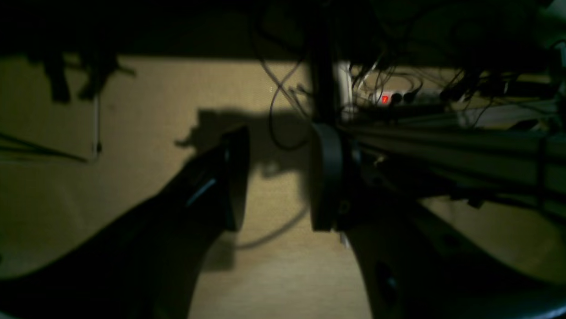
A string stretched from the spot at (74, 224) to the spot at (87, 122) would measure 98 mm.
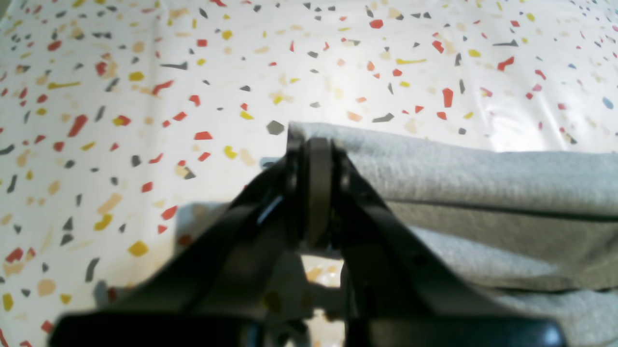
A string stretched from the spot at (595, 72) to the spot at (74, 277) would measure 430 mm.
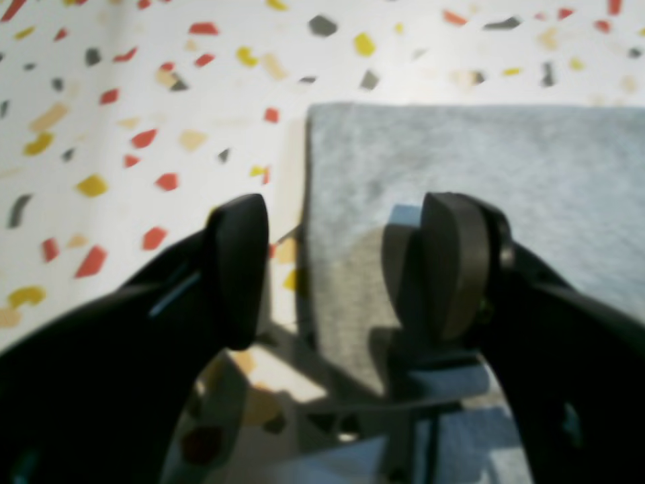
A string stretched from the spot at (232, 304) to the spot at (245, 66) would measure 121 mm.
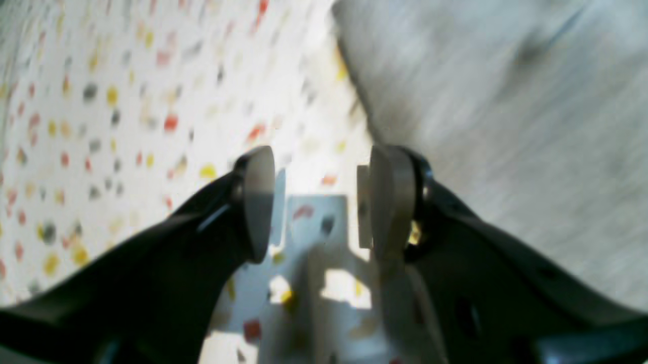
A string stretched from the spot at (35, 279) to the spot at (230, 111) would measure 158 mm.
